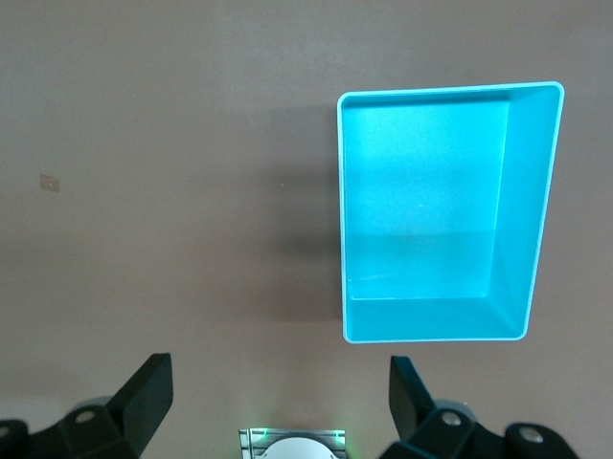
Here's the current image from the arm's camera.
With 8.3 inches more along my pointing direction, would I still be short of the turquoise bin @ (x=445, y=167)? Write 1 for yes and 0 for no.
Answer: 1
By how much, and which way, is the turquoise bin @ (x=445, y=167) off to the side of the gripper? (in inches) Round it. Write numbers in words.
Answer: right eight inches
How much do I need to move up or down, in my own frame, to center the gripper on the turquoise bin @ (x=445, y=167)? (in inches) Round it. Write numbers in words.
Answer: up four inches
